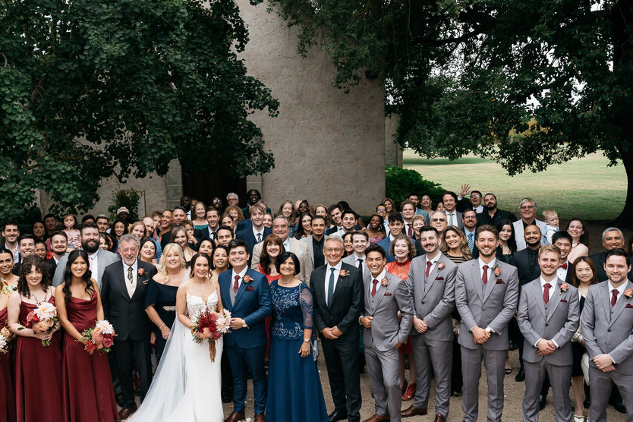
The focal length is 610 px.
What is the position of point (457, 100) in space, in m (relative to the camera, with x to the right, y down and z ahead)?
(2.95, -2.32, 13.17)

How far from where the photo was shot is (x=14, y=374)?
257 inches

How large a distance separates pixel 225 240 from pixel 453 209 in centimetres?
446

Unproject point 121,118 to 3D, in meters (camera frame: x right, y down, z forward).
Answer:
(-4.12, -1.97, 12.75)

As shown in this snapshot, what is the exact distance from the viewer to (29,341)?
629cm

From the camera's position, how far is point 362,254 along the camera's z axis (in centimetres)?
802

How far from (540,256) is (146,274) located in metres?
4.42

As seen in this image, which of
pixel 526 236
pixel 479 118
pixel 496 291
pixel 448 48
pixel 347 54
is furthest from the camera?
pixel 448 48

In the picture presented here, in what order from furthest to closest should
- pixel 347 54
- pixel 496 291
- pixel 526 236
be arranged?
1. pixel 347 54
2. pixel 526 236
3. pixel 496 291

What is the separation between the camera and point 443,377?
22.2 feet

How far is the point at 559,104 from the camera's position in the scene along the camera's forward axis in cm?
1261

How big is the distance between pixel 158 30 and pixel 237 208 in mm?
3807

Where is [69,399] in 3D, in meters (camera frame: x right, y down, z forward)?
(-2.71, 2.07, 6.49)

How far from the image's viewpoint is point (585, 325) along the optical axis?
20.0ft

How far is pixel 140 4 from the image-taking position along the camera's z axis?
1110cm

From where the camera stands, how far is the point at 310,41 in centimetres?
1776

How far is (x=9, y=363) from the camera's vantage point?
21.4ft

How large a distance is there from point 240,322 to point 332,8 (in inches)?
424

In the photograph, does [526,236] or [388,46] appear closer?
[526,236]

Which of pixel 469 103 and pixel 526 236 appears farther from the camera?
pixel 469 103

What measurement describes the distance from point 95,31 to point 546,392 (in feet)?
29.4

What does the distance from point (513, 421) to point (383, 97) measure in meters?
13.7
